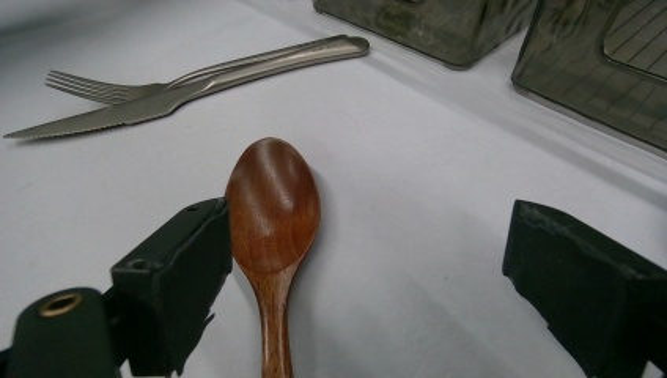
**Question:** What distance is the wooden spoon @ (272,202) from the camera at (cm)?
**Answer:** 13.9

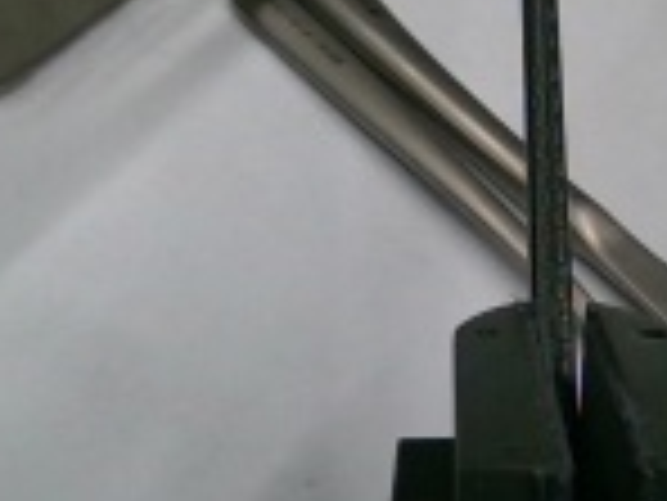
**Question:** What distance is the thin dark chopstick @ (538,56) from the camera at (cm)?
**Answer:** 13.9

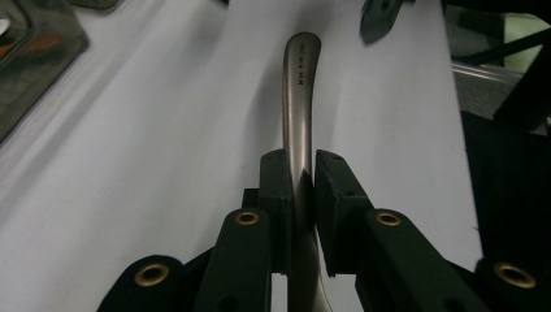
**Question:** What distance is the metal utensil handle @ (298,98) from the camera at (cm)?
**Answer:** 11.4

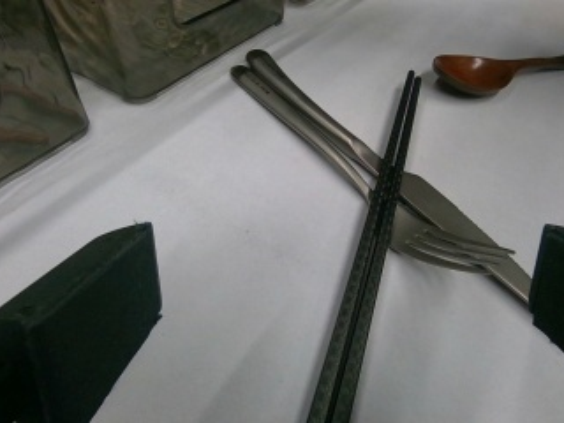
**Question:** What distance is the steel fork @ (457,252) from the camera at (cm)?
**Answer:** 15.6

